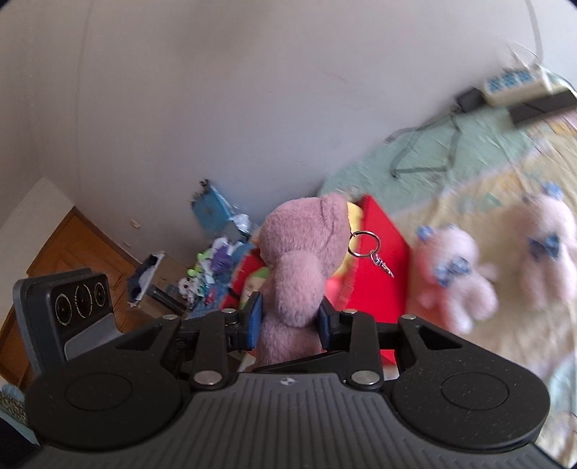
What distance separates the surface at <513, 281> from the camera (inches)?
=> 9.1in, roughly.
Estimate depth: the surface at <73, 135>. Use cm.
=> 115.5cm or so.
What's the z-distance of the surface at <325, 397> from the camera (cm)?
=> It's 5.2cm away.
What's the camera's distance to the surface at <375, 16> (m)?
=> Estimated at 0.443m.
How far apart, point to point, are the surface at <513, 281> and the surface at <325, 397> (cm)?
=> approx 30.7cm
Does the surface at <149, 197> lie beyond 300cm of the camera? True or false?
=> false
